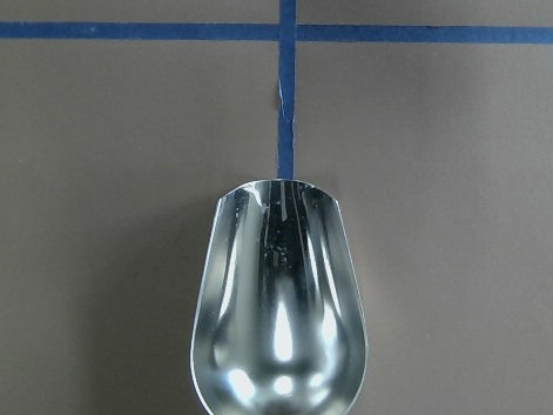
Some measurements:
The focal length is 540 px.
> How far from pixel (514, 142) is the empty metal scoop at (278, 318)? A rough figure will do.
18 cm
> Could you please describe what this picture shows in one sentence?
A shiny metal scoop is seen from above over a plain grey-brown surface marked with crossing strips of blue tape.
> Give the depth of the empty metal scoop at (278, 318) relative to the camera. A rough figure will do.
31 cm
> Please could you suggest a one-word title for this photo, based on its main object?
Scoop
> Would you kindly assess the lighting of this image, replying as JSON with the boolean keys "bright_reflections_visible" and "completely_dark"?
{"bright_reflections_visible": true, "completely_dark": false}
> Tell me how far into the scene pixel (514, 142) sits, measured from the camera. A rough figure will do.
33 cm
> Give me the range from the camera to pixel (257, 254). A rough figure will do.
32 cm
